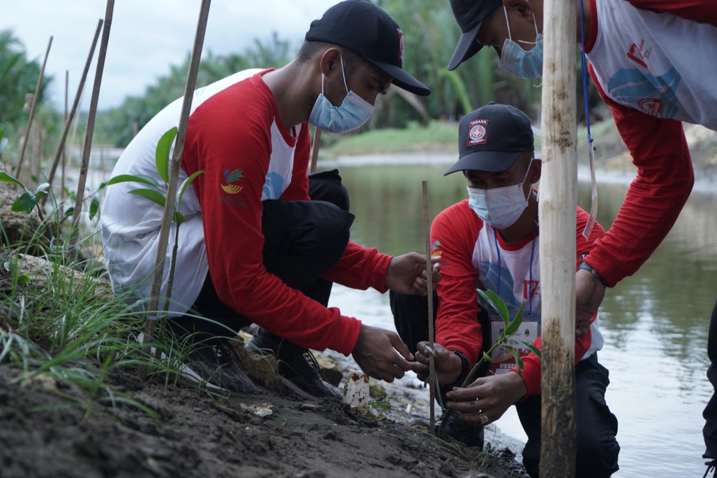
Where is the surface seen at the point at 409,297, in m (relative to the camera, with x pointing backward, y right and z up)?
(-2.78, 0.20, -0.23)

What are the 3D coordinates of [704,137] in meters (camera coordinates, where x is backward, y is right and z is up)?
(-11.09, 5.33, 1.57)

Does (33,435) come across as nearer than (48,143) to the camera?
Yes

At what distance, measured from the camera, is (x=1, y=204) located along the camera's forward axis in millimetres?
3082

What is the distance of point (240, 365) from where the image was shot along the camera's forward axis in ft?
8.29

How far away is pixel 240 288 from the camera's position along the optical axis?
7.26 feet

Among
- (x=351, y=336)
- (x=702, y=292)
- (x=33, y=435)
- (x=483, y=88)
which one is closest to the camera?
(x=33, y=435)

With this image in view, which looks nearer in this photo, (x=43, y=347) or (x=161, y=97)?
(x=43, y=347)

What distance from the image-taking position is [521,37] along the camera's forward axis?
2.27m

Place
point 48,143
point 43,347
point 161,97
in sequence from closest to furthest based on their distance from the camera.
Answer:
point 43,347 → point 48,143 → point 161,97

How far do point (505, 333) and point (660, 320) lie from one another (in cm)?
252

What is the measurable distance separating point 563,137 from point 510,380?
35.8 inches

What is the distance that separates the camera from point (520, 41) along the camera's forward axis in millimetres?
2270

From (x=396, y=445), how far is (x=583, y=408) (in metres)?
0.74

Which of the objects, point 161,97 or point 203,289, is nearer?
point 203,289

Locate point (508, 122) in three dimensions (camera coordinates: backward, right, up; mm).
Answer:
(-2641, 553, 428)

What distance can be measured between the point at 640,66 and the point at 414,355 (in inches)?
46.3

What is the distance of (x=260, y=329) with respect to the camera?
300 centimetres

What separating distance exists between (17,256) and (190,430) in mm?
855

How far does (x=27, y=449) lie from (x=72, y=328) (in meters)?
0.74

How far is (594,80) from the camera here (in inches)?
94.3

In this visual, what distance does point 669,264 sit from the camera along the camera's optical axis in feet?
18.6

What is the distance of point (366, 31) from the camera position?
240 cm
